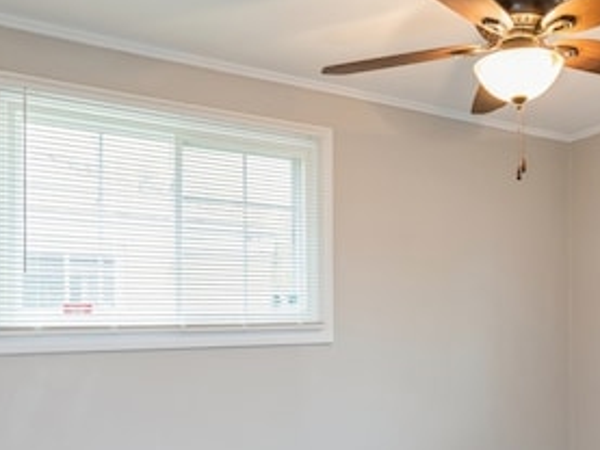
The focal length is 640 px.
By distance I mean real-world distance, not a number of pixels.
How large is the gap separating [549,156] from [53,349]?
3.06 m

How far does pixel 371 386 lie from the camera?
11.0 ft

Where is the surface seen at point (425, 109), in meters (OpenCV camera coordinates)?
(0.73, -0.65, 3.67)

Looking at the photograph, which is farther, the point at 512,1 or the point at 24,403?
the point at 24,403

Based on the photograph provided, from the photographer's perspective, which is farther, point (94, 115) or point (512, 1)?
point (94, 115)

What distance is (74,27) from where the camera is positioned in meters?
2.97

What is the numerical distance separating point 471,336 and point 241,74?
190 cm

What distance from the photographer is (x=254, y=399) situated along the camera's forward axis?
3.09m

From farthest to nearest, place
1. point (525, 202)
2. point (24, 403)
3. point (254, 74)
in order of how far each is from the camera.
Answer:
1. point (525, 202)
2. point (254, 74)
3. point (24, 403)

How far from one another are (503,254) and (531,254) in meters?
0.23

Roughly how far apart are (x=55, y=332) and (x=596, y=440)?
10.2 ft

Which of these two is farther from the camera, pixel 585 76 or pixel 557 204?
pixel 557 204

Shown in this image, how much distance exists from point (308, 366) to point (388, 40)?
159cm

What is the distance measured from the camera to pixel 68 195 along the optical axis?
2.93m

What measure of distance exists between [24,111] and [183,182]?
659 millimetres

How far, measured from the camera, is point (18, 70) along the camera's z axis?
115 inches

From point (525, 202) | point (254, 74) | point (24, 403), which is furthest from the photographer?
point (525, 202)

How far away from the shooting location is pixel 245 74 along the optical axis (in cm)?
329

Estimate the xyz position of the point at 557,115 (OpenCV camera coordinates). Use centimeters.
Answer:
(154, -65, 371)

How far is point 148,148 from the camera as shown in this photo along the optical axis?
3.11 metres

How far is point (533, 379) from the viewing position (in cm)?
378

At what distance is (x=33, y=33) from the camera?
297 cm

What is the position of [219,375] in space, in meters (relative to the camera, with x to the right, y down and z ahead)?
(-0.36, 0.72, 3.04)
